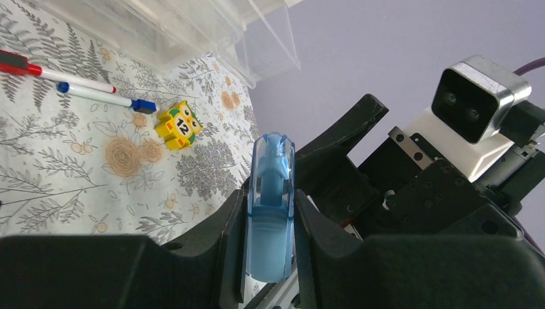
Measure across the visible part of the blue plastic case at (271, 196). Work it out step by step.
Actual span ≈ 8.2 cm
Edge pixels: (267, 282), (274, 133)
Apparent span = sqrt((274 - 267)^2 + (282 - 133)^2) = 149 px
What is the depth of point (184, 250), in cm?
4.1
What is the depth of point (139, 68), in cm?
35.5
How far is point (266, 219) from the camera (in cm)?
13.8
